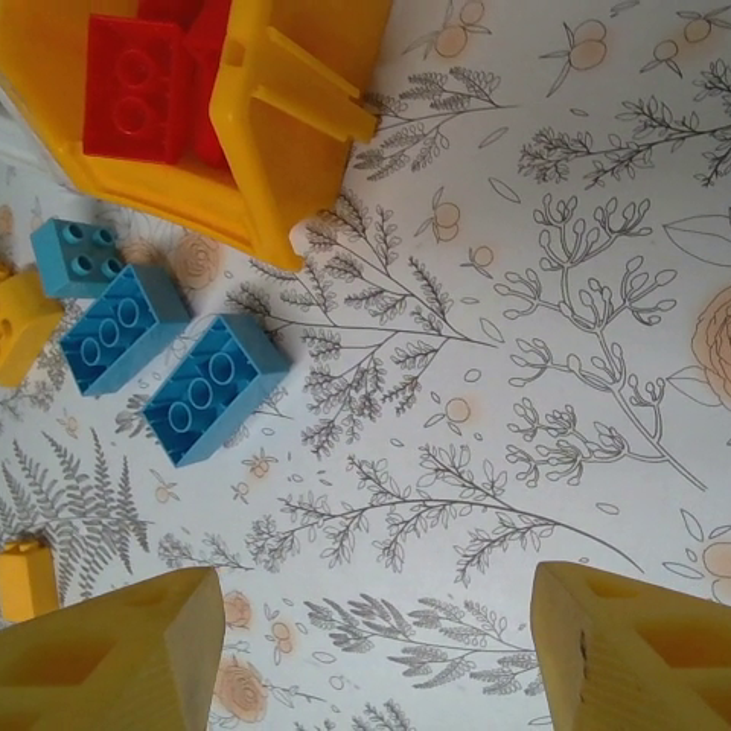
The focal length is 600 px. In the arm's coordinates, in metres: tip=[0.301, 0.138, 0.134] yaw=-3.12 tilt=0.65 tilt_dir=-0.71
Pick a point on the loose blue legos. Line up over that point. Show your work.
Loose blue legos: pixel (215, 389)
Spot straight below the gripper: (553, 462)
Error right in the image ≈ -0.129 m
Error up in the image ≈ 0.025 m
Image right, in the arm's axes = (cos(yaw), sin(yaw)) = (cos(-3.12), sin(-3.12)) = (-1.000, -0.022)
Image up, in the arm's axes = (-sin(yaw), cos(yaw)) = (0.022, -1.000)
Move = error right × image right + error up × image up = -0.129 × (-1.000, -0.022) + 0.025 × (0.022, -1.000) = (0.130, -0.022) m
Goal = tip + move = (0.301, 0.138) + (0.130, -0.022) = (0.431, 0.116) m
Distance to move = √(0.130² + (-0.022)²) = 0.132 m
Lined up to begin with (within 0.02 m)? 0.132 ≥ 0.02, so no
